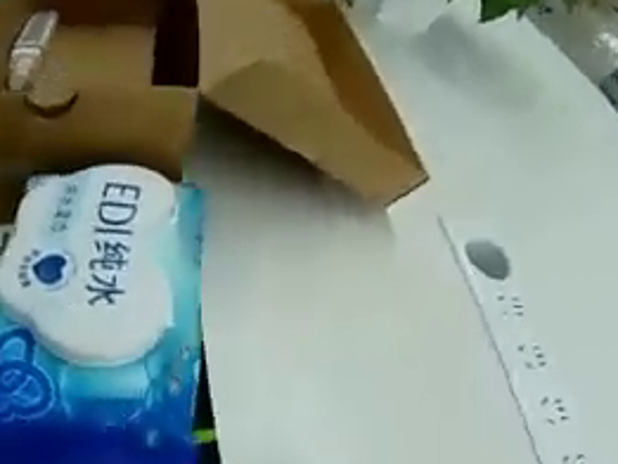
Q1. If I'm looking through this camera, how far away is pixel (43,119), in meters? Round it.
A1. 0.23m.

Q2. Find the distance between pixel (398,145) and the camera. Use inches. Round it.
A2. 14in.

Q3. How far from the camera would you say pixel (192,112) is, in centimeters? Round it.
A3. 25cm.

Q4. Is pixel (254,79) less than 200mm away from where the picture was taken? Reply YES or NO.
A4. NO.

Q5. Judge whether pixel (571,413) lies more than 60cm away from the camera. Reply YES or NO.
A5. NO.

